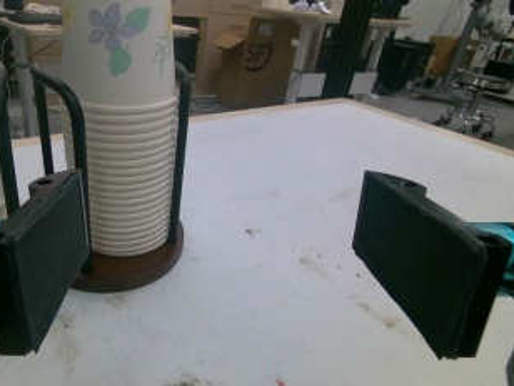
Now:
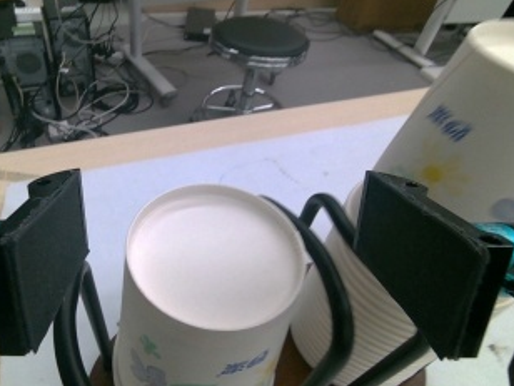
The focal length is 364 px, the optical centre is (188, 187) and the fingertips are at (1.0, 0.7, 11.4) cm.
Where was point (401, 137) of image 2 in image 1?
[58, 12]
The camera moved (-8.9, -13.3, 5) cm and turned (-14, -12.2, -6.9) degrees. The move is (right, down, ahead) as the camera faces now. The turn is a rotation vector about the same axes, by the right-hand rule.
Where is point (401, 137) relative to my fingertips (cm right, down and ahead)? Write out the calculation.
Match in image 1: (58, 12)
Lens distortion: small
Without the rotation = (58, 12) rotated by (14, 12.2, 6.9) degrees = (156, -114)
Shift in y = -114 - 137 = -251 px
Pixels from centre = -114 - 187 = -301 px
Depth = (focal length * move down - pixels from centre * move ahead) / shift = (364 * (-13.3) - (-301) * 5) / (-251) = (-4841.2 - (-1505)) / (-251) = -3336.2 / (-251) = 13.3 cm
Right of the camera = (x - centre x) * depth / focal length = (401 - 188) * 13.3 / 364 = 7.8 cm
Down from the camera = (y - centre y) * depth / focal length = (137 - 187) * 13.3 / 364 = -1.8 cm
Offset = (right, down, depth) - fingertips = (7.8, -1.8, 13.3) - (1.0, 0.7, 11.4) = (6.8, -2.5, 1.9) cm
If I closed now, would that point be between the fingertips? no
